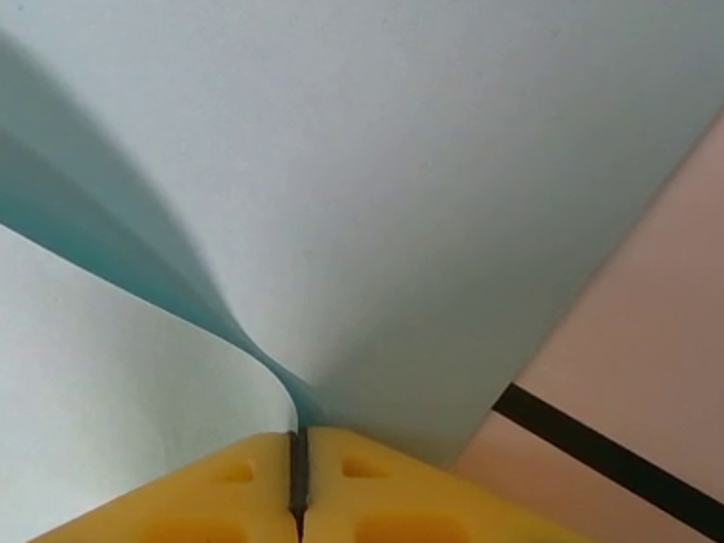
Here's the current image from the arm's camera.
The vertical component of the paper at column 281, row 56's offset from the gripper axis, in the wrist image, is 1.8 inches up.
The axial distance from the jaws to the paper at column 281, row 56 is 0.8 inches.
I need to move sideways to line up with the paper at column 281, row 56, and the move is 0.1 inches left.
